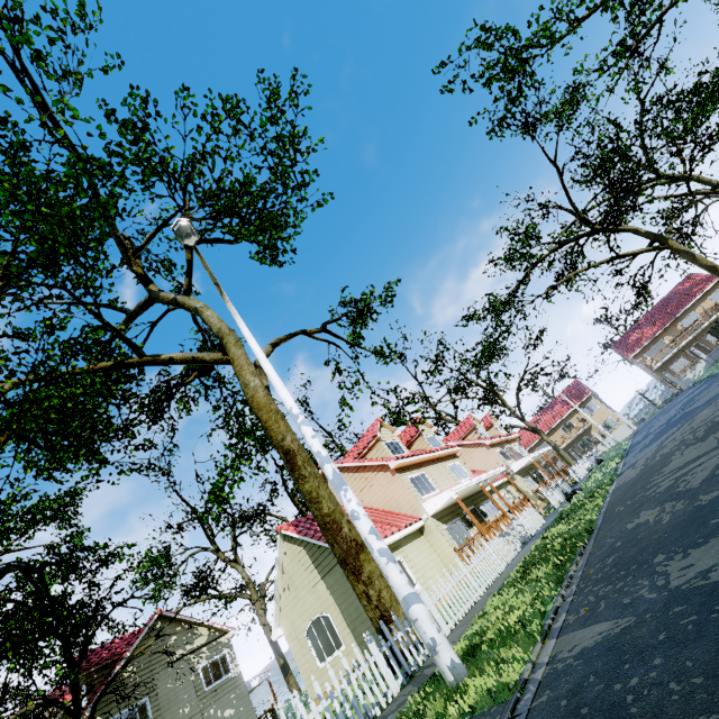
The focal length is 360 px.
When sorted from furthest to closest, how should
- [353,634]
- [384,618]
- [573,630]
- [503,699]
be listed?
[353,634] → [384,618] → [573,630] → [503,699]

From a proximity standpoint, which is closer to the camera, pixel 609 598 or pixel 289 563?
pixel 609 598

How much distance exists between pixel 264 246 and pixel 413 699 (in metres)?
22.4

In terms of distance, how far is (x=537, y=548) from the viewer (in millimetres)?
10875

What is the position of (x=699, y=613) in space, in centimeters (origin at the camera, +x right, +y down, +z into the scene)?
(245, 183, 259)

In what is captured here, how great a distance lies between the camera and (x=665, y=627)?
108 inches

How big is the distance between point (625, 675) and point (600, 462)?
91.1 ft

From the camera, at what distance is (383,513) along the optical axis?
18.7 meters

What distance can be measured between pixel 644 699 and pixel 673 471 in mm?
6959

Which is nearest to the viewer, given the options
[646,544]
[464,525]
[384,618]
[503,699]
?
[503,699]

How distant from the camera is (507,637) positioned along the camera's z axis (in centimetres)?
523

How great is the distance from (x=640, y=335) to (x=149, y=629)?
61834 millimetres

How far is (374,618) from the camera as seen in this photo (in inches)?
396

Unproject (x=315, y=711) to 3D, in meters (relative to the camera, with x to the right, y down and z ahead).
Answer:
(-0.73, 5.77, 5.89)

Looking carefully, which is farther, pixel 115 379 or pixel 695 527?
pixel 115 379

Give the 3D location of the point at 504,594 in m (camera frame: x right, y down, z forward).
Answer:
(3.16, 5.11, 7.80)

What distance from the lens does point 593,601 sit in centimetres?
429

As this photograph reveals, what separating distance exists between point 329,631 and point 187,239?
52.0 ft

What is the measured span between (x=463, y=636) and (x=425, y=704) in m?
2.74

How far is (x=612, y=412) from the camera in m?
50.0

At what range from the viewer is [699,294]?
147 ft

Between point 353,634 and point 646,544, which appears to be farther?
point 353,634

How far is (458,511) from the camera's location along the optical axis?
20.0 m
